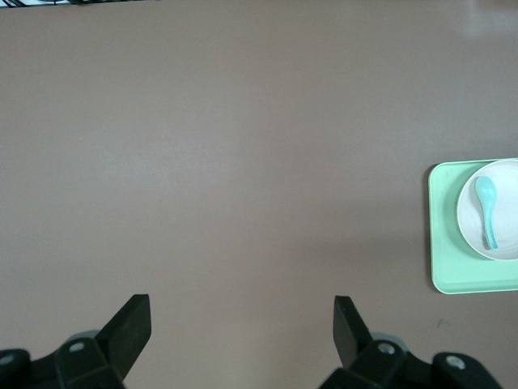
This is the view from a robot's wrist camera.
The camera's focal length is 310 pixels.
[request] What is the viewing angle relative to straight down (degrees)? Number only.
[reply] 2
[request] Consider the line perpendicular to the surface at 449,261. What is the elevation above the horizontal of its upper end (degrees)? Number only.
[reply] 90
